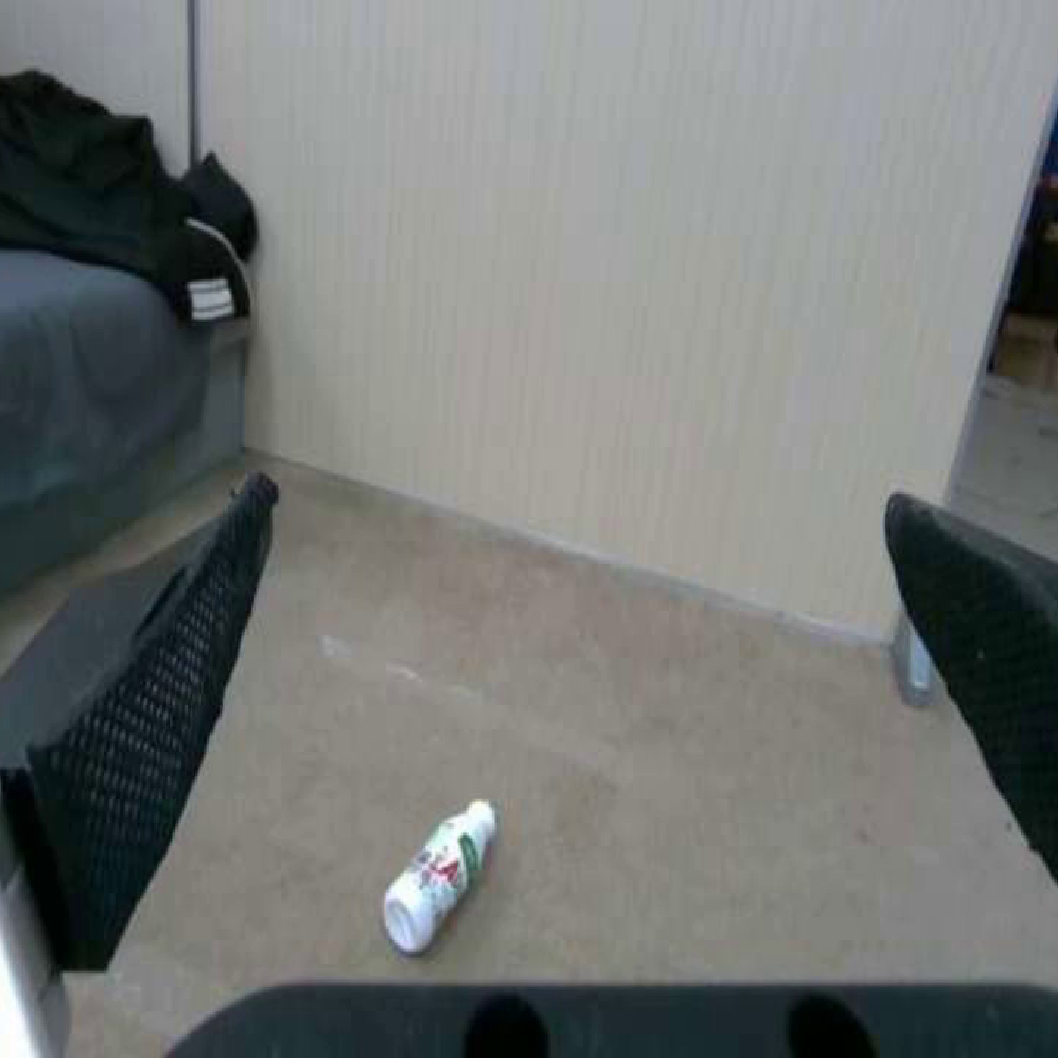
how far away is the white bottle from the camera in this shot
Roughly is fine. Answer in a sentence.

Seen from the camera, the white bottle lies at a depth of 61 cm.

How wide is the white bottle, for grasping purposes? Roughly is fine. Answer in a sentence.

To grasp the white bottle, the gripper must open about 5 cm.

